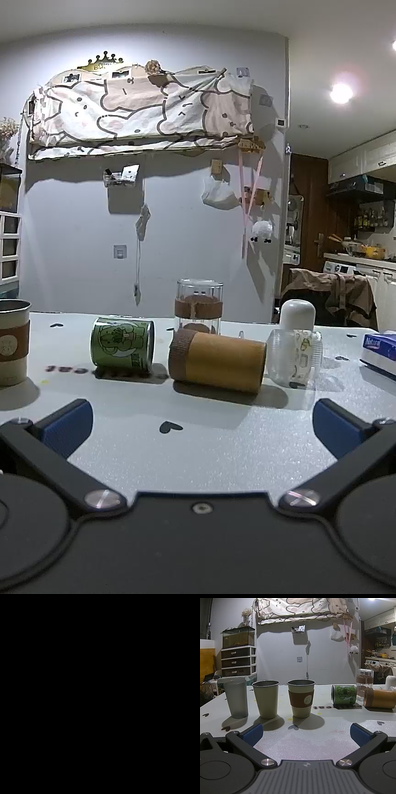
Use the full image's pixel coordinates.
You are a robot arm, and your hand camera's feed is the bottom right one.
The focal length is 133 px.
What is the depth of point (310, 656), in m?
1.318
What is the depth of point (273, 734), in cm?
30.3
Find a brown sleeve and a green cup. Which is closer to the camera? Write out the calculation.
Brown sleeve: pixel (301, 698), depth ≈ 36.0 cm
Green cup: pixel (343, 694), depth ≈ 44.7 cm
Comparison: 36.0 < 44.7
Closer: brown sleeve
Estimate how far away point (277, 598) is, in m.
1.095
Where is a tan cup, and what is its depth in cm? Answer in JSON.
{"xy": [380, 697], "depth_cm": 40.9}
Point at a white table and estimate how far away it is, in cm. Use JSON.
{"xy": [307, 739], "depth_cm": 28.7}
